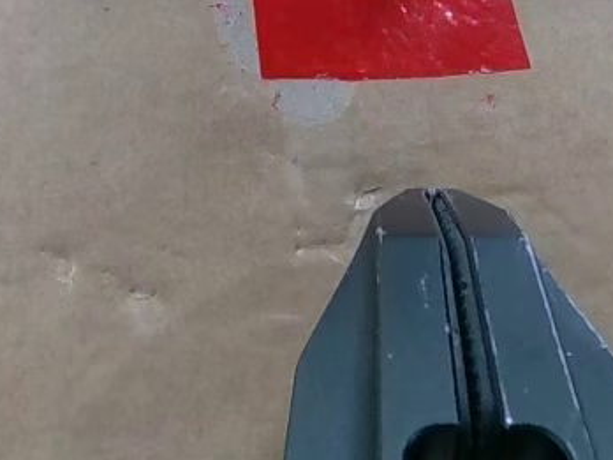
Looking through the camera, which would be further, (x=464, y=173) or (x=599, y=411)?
(x=464, y=173)

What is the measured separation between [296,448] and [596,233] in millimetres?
48

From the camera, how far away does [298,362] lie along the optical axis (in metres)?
0.086

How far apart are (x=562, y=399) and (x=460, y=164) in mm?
40

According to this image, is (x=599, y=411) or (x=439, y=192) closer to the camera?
(x=599, y=411)

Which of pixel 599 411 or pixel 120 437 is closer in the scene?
pixel 599 411

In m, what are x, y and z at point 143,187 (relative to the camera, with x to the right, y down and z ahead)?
(-0.022, -0.006, 0.096)

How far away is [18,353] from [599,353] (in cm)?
6.8

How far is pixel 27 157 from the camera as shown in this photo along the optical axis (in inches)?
3.89

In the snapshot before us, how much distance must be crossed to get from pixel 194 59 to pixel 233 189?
2.2cm

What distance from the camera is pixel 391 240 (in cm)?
8.5

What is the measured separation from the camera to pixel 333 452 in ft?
0.205

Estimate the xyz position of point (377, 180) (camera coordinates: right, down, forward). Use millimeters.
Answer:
(9, -7, 91)

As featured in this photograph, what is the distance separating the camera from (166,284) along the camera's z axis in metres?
0.090

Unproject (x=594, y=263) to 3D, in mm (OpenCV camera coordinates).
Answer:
(36, 4, 85)

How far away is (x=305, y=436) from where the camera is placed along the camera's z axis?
69 mm

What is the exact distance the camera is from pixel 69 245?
0.094m

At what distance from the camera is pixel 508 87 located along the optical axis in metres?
0.099

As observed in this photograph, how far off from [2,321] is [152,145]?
0.096ft

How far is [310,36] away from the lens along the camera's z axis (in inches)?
4.03
